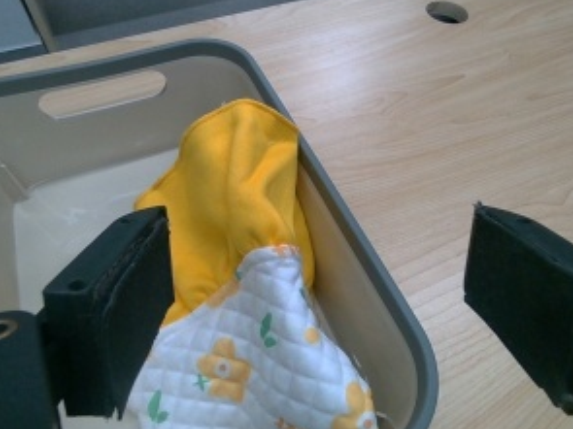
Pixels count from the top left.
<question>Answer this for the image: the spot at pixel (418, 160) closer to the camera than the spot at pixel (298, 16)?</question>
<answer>yes</answer>
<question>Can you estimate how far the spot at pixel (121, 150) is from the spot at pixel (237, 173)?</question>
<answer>16.4 centimeters</answer>
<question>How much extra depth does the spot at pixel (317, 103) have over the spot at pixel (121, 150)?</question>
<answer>6.8 centimeters</answer>
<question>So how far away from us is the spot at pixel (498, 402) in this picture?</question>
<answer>24.7 centimeters</answer>
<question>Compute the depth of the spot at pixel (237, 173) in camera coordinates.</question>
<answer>19.4 centimeters</answer>
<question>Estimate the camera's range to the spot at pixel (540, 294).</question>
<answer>7.6 centimeters</answer>
